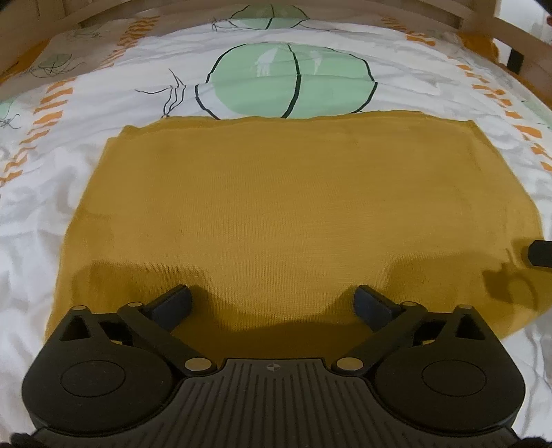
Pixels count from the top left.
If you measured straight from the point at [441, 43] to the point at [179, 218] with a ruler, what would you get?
roughly 32 inches

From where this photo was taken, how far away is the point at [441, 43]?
roughly 18 inches

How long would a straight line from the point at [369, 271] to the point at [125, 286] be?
roughly 5 inches

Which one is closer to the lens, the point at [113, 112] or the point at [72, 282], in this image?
the point at [72, 282]

